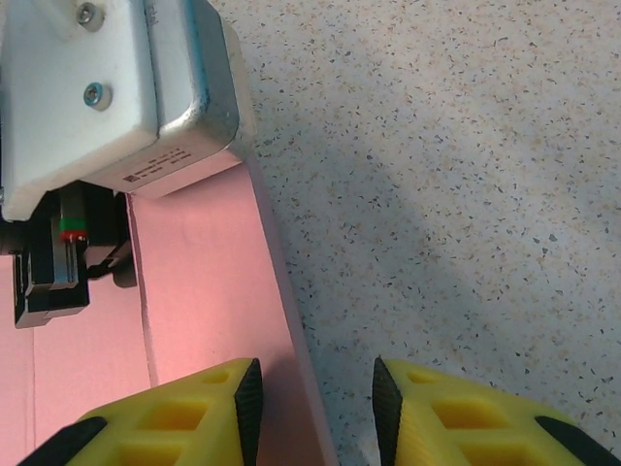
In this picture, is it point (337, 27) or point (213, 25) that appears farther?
point (337, 27)

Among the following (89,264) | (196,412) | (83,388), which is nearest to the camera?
(196,412)

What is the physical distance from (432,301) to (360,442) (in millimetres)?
77

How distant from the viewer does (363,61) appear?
250mm

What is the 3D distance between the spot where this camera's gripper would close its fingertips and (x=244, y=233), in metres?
0.044

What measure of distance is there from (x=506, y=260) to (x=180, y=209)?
0.553 feet

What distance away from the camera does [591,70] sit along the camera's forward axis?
0.237 metres

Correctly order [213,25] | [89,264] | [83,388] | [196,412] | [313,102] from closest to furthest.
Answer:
[196,412] → [213,25] → [89,264] → [83,388] → [313,102]

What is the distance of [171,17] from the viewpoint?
3.12 inches

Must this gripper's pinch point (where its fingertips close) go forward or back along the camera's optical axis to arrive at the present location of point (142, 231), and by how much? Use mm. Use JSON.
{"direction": "forward", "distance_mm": 33}

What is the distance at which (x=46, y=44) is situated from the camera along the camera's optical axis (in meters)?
0.090

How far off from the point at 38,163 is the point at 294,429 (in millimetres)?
87

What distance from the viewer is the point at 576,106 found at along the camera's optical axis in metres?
0.229

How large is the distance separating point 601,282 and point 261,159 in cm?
19.7

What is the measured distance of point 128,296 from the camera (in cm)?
19.3

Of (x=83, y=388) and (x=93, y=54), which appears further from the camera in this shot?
(x=83, y=388)

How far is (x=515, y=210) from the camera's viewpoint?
21.1 centimetres

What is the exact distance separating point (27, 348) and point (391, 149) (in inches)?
9.10

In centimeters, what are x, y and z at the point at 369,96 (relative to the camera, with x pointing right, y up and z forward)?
(3.6, 8.9, 24.1)

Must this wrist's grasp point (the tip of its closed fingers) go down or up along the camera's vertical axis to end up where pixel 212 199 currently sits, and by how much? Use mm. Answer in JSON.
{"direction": "up", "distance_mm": 46}

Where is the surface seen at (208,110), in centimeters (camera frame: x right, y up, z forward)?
(-2.1, 2.5, 7.6)

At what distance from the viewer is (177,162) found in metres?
0.090

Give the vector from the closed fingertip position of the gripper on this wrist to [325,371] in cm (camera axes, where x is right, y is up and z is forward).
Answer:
(0.5, -3.3, 9.7)

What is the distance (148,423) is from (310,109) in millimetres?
211

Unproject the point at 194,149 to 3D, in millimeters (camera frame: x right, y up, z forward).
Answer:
(-26, 19, 85)

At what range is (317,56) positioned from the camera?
25.4 centimetres

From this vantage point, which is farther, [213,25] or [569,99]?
[569,99]
